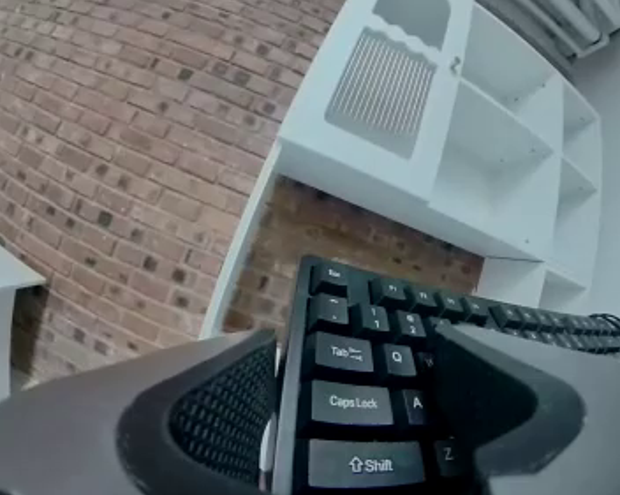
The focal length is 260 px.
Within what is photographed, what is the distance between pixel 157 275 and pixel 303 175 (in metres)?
0.48

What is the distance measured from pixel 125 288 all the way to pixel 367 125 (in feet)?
2.42

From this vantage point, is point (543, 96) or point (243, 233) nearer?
point (243, 233)

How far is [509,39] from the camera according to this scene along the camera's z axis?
1.638ft

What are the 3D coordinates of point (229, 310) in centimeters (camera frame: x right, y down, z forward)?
(-21.7, 17.4, 72.8)

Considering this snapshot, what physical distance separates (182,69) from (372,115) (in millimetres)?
618

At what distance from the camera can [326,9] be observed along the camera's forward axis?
690 millimetres

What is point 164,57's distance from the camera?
639mm

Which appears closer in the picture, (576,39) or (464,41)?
(464,41)

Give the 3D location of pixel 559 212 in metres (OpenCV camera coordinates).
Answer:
(0.893, -0.088, 0.707)

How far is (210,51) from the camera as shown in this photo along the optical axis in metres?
0.66

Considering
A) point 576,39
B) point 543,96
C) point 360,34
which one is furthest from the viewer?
point 576,39

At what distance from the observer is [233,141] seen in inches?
27.39

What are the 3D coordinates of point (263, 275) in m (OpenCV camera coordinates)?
(-0.127, 0.078, 0.735)

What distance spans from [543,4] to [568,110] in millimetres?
712

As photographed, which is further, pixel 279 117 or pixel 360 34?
pixel 279 117

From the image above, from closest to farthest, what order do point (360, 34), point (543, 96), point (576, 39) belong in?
point (360, 34), point (543, 96), point (576, 39)

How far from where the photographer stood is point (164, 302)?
2.314ft

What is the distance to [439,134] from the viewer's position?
0.44 meters

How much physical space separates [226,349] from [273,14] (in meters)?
0.98

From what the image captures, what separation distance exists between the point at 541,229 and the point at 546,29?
1.38 m

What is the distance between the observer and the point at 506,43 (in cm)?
51.6

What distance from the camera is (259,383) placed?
0.364 ft
